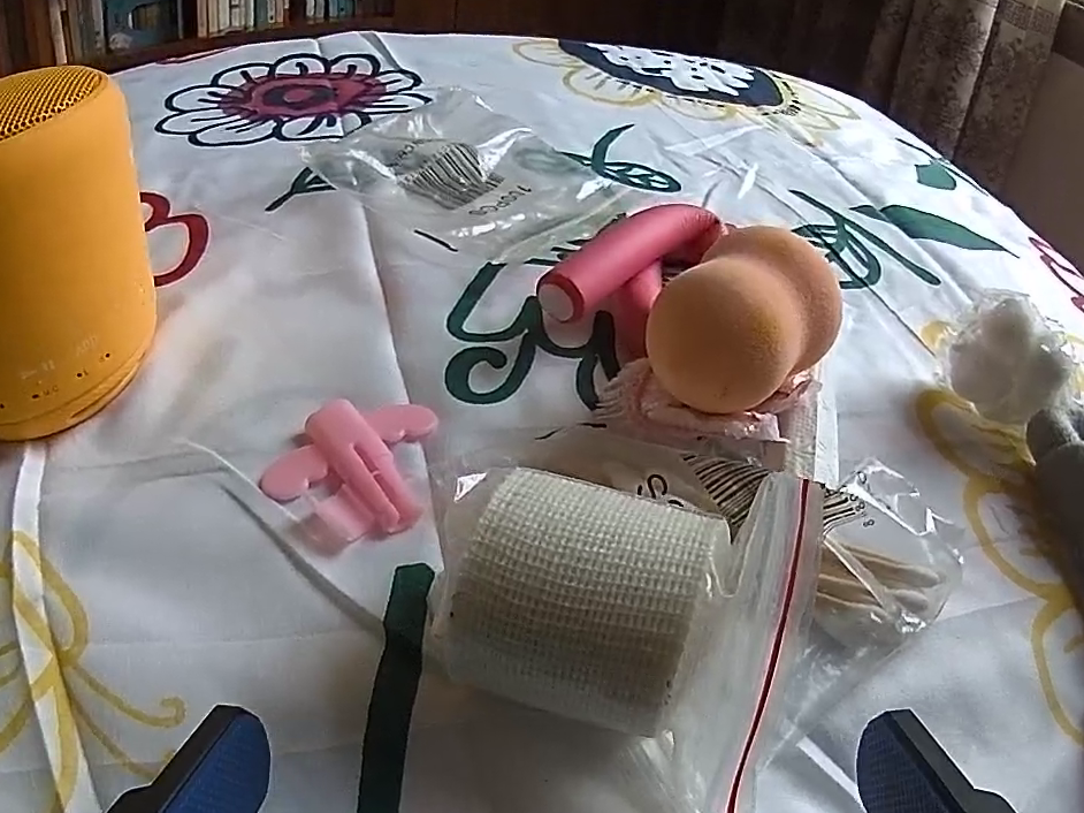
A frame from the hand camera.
Input: If a sheet slid horizontally across the camera's lens and covered the orange gourd-shaped makeup sponge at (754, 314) before the yellow cylindrical speaker, which side did it come in from, left or right?
Output: right
Input: A lid slides in horizontally and hides the yellow cylindrical speaker only after hiding the orange gourd-shaped makeup sponge. From which side of the image does it enter: right or left?
Output: right
